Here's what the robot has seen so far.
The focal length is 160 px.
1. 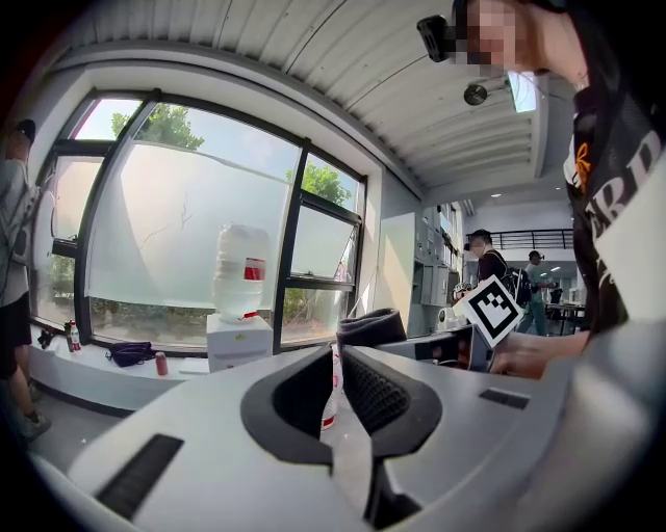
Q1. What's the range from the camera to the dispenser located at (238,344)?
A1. Roughly 595 millimeters.

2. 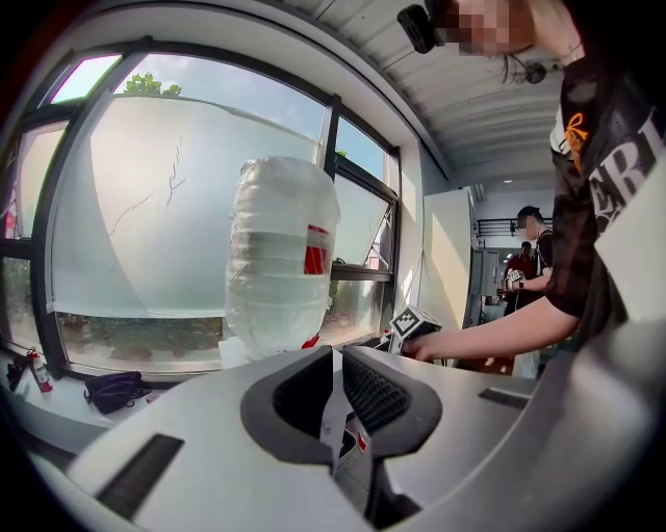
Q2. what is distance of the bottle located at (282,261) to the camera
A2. Close to 284 millimeters.

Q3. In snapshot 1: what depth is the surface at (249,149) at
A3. Estimated at 1162 millimeters.

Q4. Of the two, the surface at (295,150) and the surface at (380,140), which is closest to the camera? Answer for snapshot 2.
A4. Should be the surface at (295,150).

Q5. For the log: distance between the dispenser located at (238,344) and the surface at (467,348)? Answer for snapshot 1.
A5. Around 778 millimeters, point to point.

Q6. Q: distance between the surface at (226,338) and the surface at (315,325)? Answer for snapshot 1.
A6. roughly 1277 millimeters

